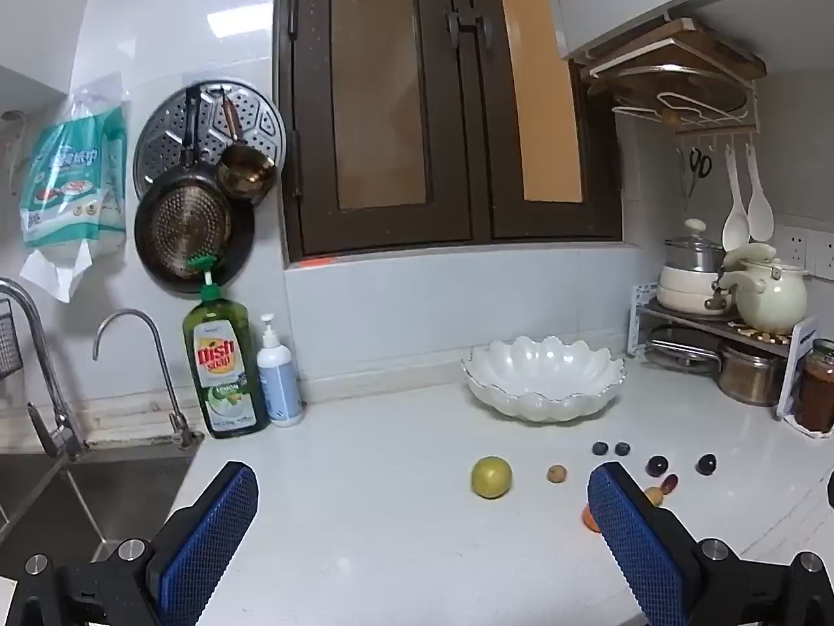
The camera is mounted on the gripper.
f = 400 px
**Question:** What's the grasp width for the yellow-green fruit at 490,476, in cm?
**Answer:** 4.7 cm.

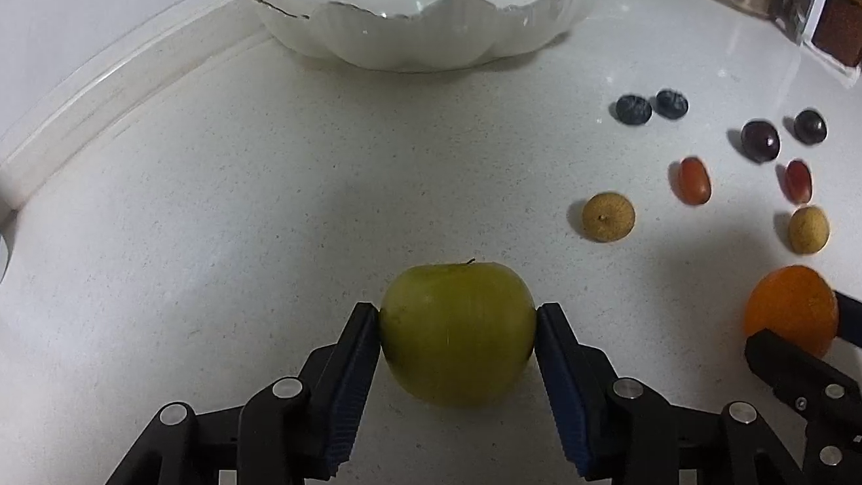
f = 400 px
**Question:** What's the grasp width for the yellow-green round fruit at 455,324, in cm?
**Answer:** 4.3 cm.

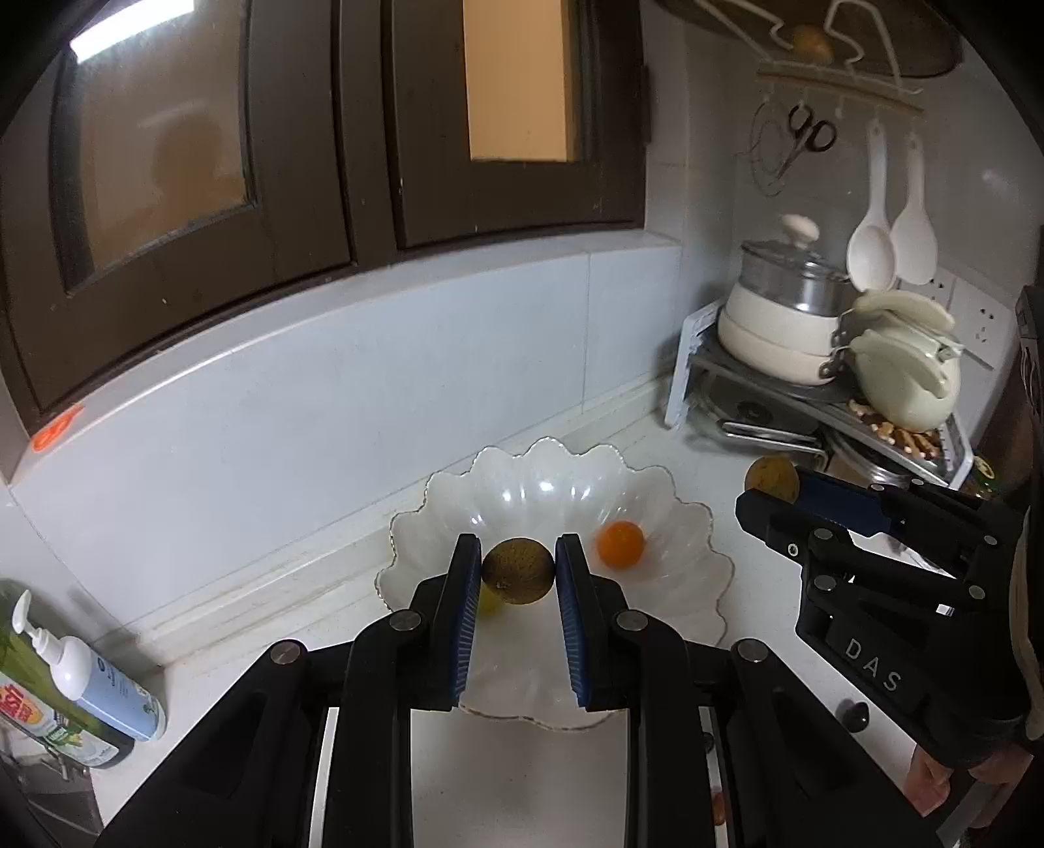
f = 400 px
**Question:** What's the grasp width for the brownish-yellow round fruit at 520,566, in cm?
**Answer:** 2.2 cm.

